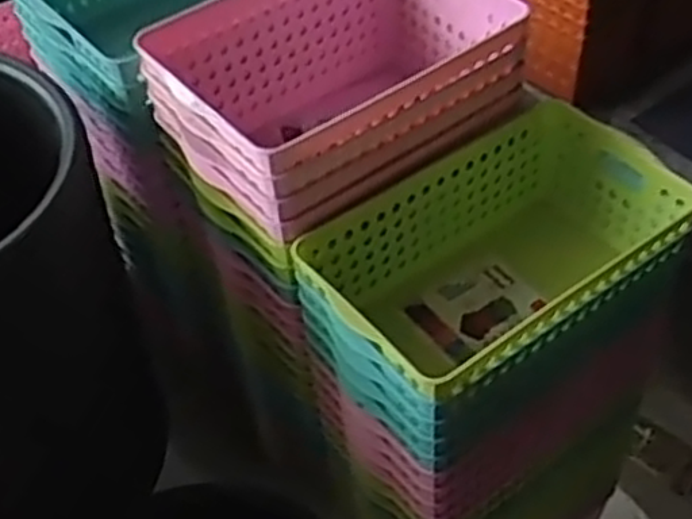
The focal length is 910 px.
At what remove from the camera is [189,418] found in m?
1.088

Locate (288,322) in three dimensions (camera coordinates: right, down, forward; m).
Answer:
(-0.046, 0.051, 0.744)

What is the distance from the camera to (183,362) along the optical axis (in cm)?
104.2

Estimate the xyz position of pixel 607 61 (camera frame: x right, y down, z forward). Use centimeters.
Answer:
(43.1, -32.6, 149.7)

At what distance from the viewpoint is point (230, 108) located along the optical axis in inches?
30.88

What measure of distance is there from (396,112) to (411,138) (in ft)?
0.106

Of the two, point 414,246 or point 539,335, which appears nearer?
point 539,335

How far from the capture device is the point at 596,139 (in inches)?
28.88

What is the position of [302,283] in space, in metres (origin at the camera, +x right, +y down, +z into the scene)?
(-0.032, 0.018, 0.674)

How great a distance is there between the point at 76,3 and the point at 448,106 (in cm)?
41.3

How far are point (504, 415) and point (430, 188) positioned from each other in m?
0.188

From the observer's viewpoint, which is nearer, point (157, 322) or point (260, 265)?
point (260, 265)

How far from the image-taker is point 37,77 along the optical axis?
74.9cm

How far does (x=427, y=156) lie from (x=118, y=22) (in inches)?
15.72

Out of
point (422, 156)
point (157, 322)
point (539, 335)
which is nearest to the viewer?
point (539, 335)

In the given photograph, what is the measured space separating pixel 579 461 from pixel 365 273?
0.891ft

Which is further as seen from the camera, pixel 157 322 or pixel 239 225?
pixel 157 322

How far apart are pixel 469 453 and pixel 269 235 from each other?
0.218 metres

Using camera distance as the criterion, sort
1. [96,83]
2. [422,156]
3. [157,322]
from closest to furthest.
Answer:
[422,156], [96,83], [157,322]

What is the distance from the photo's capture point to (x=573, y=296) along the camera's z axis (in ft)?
2.050

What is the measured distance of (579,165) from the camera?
76.7 cm

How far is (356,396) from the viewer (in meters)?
0.667

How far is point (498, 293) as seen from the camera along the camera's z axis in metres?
0.734
